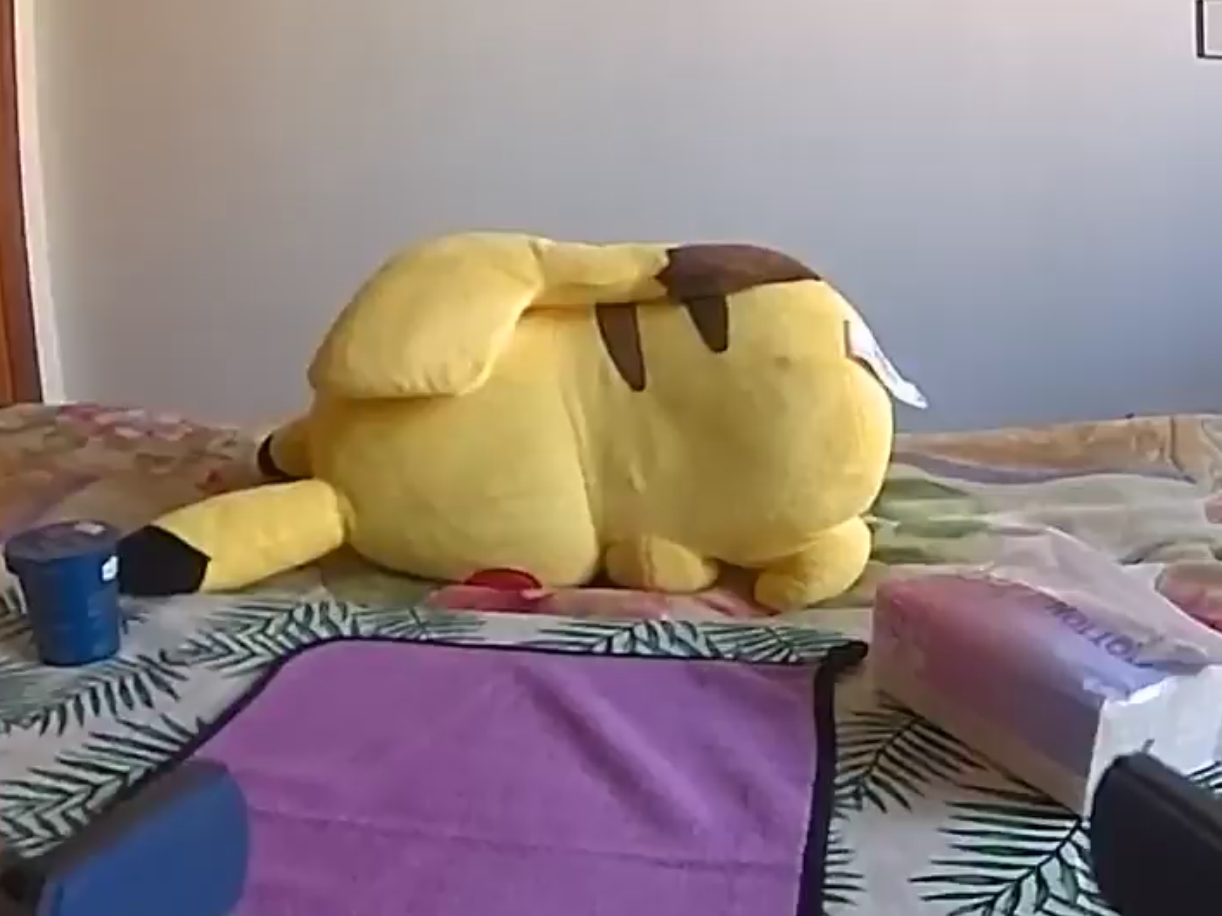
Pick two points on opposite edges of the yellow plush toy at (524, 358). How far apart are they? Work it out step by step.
Physical size ~ 21.4 cm
Endpoints: (518, 569), (529, 237)
Size in the image = sqrt((529 - 518)**2 + (569 - 237)**2) = 332 px
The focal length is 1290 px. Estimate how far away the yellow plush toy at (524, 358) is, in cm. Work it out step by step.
Distance from the camera = focal length * physical size / size in the image = 1290 * 21.4 / 332 = 83.2 cm
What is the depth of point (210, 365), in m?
1.995
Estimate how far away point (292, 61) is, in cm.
182.9
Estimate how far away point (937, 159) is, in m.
1.712
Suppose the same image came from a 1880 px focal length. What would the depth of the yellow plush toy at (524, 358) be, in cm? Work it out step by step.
Distance from the camera = focal length * physical size / size in the image = 1880 * 21.4 / 332 = 121.2 cm
